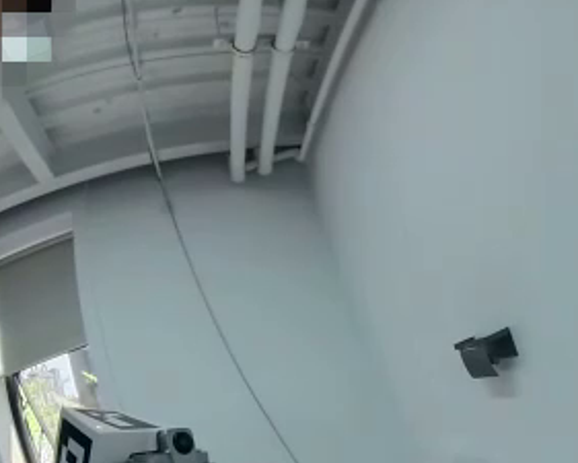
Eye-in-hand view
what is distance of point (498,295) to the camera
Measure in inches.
approx. 30.3 in
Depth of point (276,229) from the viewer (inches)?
approx. 83.0 in
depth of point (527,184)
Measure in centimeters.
approx. 66.3 cm
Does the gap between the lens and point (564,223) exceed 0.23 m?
yep
